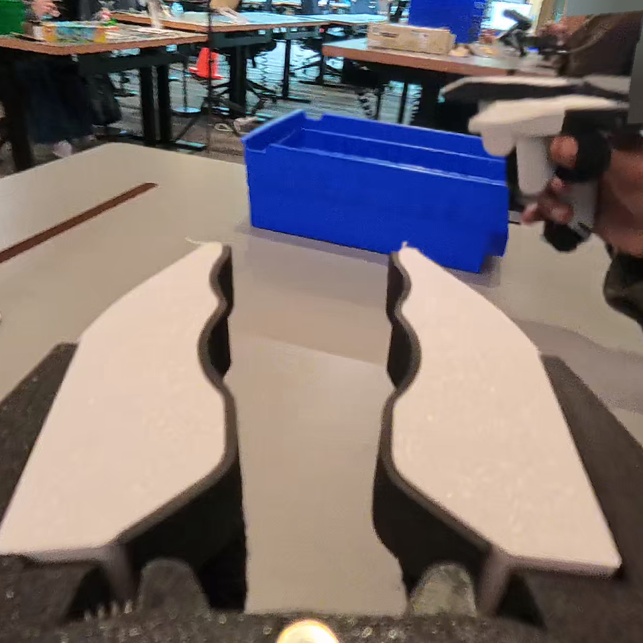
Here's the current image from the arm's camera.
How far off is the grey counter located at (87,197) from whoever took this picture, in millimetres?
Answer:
The grey counter located at (87,197) sits about 648 millimetres away.
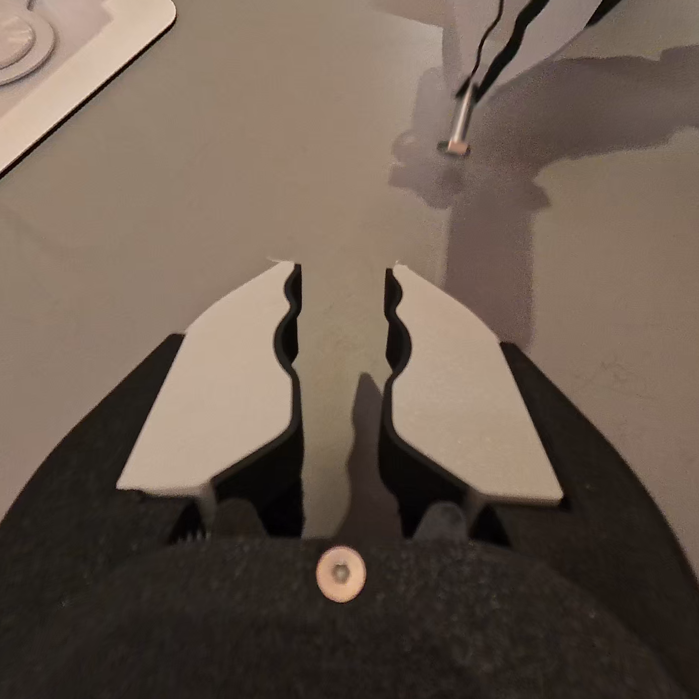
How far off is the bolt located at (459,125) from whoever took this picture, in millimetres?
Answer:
The bolt located at (459,125) sits about 199 millimetres away.
